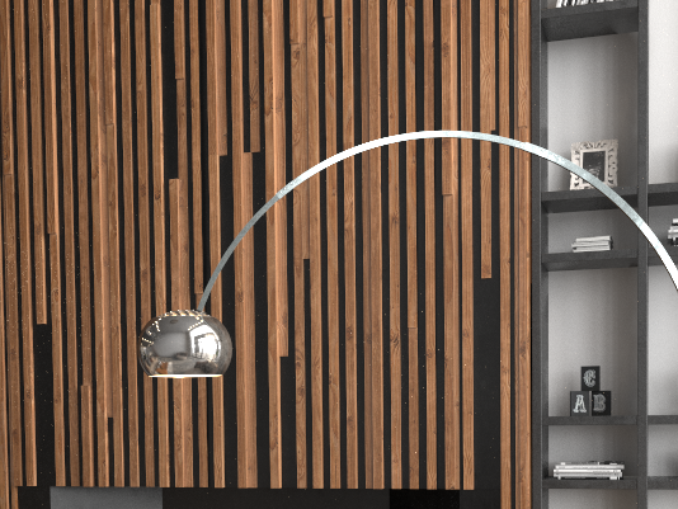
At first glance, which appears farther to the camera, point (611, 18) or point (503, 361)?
point (611, 18)

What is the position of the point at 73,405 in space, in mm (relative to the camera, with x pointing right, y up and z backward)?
(-1360, -760, -5608)

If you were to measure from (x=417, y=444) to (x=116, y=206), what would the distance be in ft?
6.35

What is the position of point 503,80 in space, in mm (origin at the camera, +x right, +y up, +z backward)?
(726, 749, -5205)

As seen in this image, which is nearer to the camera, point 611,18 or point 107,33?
point 611,18

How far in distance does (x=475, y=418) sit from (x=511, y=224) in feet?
2.89

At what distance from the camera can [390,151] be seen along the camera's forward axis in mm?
5311

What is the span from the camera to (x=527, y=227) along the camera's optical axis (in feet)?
17.0

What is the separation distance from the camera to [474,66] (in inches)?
207

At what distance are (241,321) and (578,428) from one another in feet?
5.62

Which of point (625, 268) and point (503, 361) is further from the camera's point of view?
point (625, 268)

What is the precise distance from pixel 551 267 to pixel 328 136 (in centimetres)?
122

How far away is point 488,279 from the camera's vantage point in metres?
5.12

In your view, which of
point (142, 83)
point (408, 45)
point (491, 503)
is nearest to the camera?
point (491, 503)

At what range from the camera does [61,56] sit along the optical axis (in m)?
5.86

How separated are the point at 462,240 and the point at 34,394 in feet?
7.66

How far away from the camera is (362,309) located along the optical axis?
5263 mm

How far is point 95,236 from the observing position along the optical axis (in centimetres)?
567

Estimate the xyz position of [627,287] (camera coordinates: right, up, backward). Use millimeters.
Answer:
(1375, -164, -5416)

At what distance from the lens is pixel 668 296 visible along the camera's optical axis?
5358 millimetres

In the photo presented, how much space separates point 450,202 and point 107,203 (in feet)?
5.70

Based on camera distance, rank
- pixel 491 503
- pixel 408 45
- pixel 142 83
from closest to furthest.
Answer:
pixel 491 503 < pixel 408 45 < pixel 142 83

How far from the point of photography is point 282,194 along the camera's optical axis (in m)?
3.88
